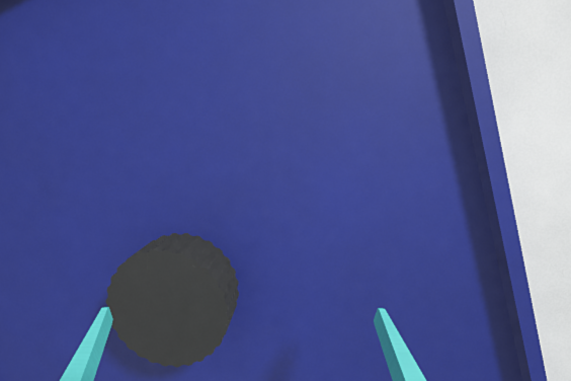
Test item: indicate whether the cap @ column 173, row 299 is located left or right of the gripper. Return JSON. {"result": "left"}
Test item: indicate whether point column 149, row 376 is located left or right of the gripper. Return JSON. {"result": "left"}
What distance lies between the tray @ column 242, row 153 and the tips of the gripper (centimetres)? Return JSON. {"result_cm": 7.5}
